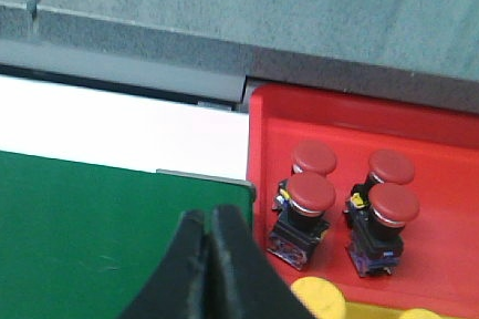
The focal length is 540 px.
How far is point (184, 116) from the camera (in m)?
0.585
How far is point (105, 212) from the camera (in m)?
0.385
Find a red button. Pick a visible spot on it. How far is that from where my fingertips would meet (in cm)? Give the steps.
Where the fingertips would meet: pixel (220, 252), depth ≈ 11.7 cm
Red button: pixel (393, 167), depth ≈ 44.7 cm
Forward = object depth − fingertip depth = 44.7 − 11.7 = 33.0 cm
Right of the fingertips ≈ 14.9 cm
Down from the fingertips ≈ 2.1 cm
Straight-line distance = √(forward² + right² + down²) = √(33.0² + 14.9² + 2.1²) = 36.3 cm
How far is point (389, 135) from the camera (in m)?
0.595
